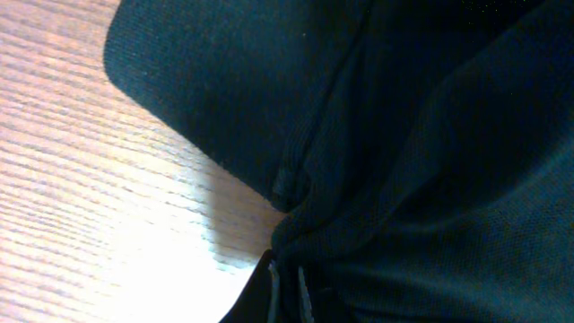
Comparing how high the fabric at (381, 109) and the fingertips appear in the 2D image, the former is higher.
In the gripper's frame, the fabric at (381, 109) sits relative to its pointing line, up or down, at 47 mm up.
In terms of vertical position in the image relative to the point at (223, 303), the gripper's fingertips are further up.
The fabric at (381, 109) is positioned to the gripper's right.
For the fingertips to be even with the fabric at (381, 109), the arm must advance 17 mm.
